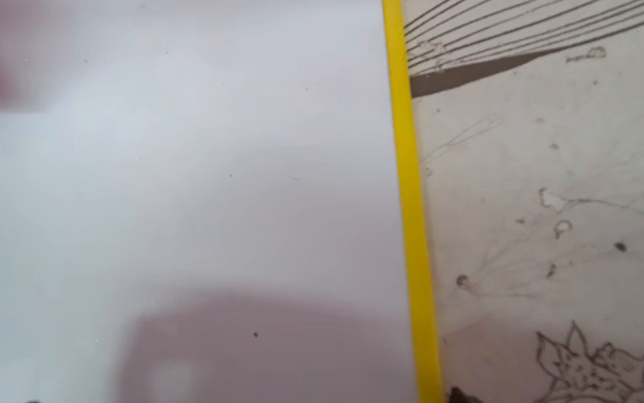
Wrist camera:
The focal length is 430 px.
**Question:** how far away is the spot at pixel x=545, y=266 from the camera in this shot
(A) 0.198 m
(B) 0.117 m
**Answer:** (B) 0.117 m

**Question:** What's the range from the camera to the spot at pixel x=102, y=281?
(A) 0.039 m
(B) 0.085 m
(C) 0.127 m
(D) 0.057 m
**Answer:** (C) 0.127 m

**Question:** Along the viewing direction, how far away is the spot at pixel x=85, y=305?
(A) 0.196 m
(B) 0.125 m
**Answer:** (B) 0.125 m

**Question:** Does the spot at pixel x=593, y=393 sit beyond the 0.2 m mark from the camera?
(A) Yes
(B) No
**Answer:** (B) No

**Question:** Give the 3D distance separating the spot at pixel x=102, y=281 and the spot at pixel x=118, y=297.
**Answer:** 0.008 m

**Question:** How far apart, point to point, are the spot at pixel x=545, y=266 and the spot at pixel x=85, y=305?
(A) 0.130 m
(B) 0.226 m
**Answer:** (A) 0.130 m

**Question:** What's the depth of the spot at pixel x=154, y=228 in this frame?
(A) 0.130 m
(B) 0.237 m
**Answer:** (A) 0.130 m

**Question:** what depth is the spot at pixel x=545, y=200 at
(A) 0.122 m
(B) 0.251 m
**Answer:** (A) 0.122 m

